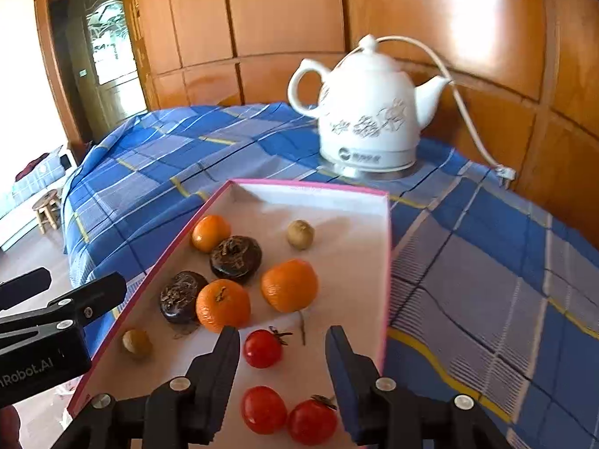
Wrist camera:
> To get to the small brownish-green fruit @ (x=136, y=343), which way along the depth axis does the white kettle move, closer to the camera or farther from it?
closer
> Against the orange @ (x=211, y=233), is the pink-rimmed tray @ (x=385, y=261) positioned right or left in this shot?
right
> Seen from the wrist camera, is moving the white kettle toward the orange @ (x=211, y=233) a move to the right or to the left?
left
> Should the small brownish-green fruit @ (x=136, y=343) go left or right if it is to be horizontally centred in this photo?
right
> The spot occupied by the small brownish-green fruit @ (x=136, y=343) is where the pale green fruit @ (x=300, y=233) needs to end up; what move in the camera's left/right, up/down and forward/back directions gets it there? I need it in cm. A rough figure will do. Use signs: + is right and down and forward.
-12, 8, -7
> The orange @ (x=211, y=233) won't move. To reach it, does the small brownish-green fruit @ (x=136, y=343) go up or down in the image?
up
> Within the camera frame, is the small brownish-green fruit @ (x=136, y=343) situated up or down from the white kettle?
down
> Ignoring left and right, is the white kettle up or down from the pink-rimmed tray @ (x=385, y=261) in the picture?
up
